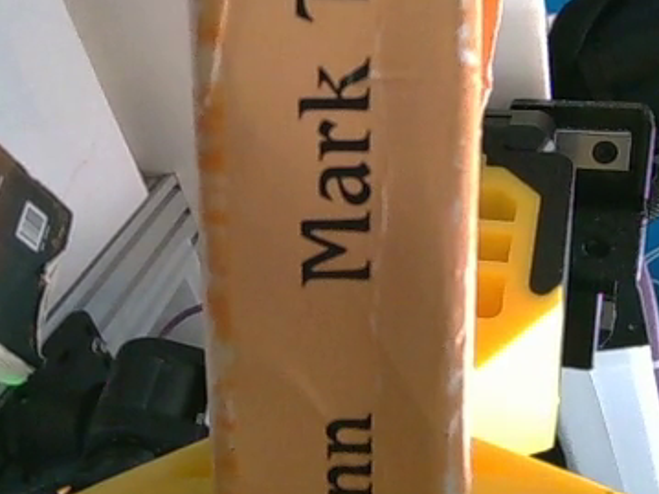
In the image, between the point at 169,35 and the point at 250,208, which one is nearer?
the point at 250,208

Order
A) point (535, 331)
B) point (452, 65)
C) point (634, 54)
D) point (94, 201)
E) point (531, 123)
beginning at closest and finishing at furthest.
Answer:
point (452, 65), point (535, 331), point (531, 123), point (634, 54), point (94, 201)

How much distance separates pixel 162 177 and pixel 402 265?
721mm

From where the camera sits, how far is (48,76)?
1.907 feet

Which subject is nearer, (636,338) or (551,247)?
(551,247)

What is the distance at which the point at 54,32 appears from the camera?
0.592 metres

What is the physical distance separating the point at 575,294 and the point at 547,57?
0.097 metres

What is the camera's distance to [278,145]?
5.0cm

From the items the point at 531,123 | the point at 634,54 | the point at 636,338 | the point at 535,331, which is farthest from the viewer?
the point at 636,338

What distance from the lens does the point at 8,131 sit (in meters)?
0.530

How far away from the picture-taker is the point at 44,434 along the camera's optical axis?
466 mm

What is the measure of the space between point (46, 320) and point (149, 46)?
0.284 m

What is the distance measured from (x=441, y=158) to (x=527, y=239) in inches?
3.97

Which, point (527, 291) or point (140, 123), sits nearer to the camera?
point (527, 291)

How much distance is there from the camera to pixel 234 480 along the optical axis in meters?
0.055

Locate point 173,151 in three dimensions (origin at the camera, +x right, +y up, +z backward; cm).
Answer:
(-16.1, 9.9, -74.1)

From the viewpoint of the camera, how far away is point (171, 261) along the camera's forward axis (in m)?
0.726

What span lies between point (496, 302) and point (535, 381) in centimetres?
2.0

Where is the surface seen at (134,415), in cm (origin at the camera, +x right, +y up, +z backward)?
(-11.6, -10.0, -43.9)

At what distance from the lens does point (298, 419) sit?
0.054 m

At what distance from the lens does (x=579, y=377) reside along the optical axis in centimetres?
34.6

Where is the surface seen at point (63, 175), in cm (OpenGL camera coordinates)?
(-21.7, 5.9, -58.5)

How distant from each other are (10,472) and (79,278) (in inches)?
6.66
